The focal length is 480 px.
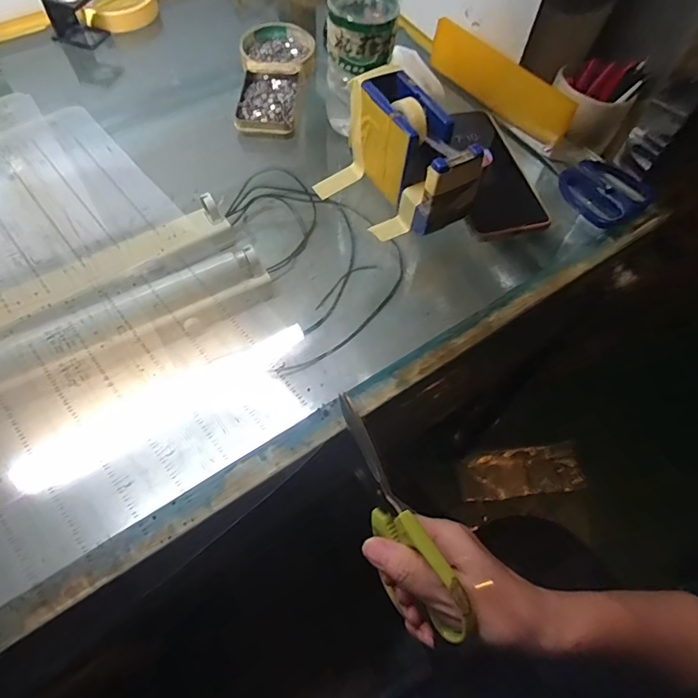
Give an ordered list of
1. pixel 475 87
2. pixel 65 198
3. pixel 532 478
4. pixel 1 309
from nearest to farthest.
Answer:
pixel 1 309 < pixel 65 198 < pixel 475 87 < pixel 532 478

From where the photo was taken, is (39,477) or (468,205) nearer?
(39,477)

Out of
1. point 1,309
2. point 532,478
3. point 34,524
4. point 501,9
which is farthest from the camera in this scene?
point 532,478

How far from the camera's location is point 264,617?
1.866 ft

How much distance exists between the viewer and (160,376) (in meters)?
0.357

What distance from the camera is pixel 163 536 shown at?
0.311 metres

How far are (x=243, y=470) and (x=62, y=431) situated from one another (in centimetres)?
12.8

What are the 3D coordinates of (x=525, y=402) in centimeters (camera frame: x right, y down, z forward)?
(40.0, 12.2, 109.5)

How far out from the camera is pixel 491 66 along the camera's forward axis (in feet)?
1.727

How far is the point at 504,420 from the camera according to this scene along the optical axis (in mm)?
1129

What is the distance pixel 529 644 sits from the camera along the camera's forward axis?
0.935 ft

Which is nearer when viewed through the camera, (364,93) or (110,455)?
(110,455)

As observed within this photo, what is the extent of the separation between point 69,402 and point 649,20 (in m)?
0.645

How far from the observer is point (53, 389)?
35.0 cm

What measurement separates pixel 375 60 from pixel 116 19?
36.9 cm

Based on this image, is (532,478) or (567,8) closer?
(567,8)

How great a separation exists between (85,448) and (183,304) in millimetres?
129

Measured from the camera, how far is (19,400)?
0.343 metres

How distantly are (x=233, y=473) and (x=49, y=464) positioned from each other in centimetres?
12.1

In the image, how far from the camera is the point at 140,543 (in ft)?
1.012

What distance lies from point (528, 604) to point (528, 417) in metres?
0.865

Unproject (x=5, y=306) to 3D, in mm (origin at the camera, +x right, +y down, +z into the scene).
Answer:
(-272, -33, 382)

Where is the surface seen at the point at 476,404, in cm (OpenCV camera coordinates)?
(29.8, 13.1, 113.1)
